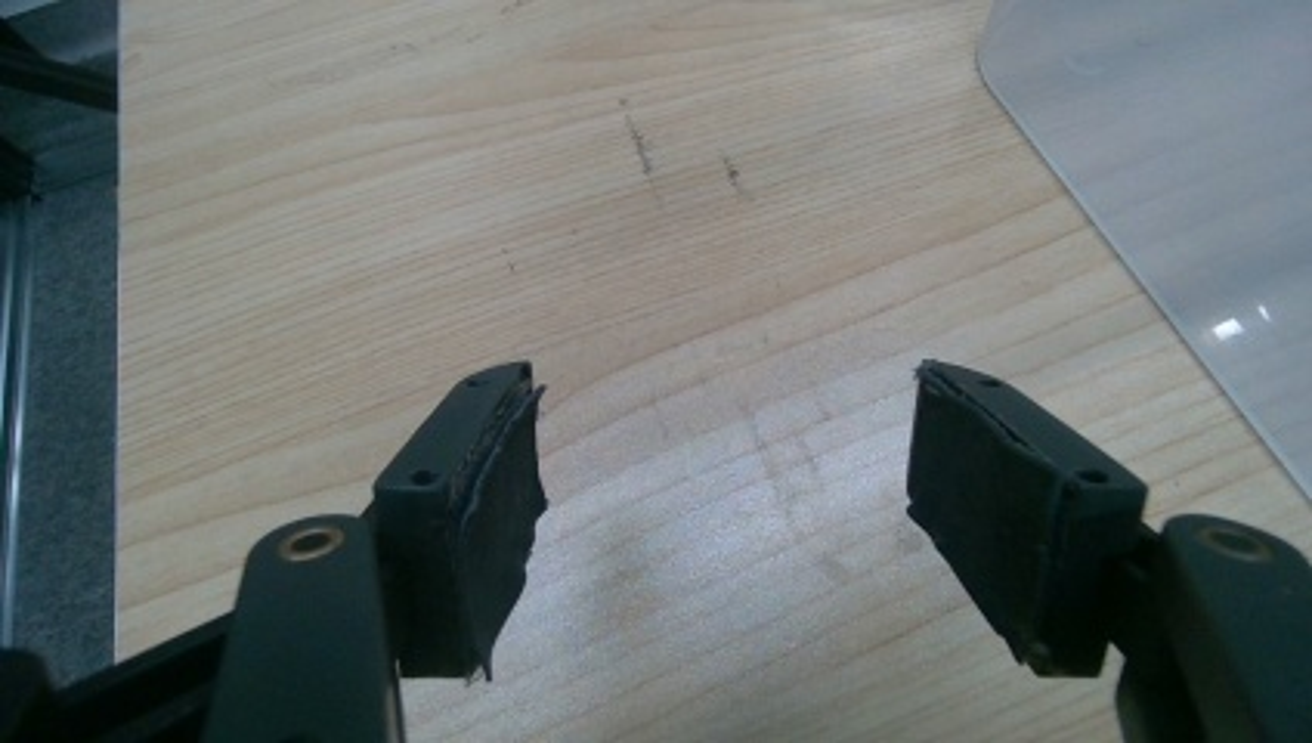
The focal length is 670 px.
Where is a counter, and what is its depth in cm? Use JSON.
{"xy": [385, 202], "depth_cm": 18.6}
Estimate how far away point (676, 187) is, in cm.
17.8
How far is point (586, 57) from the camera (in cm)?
20.2
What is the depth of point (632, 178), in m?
0.181
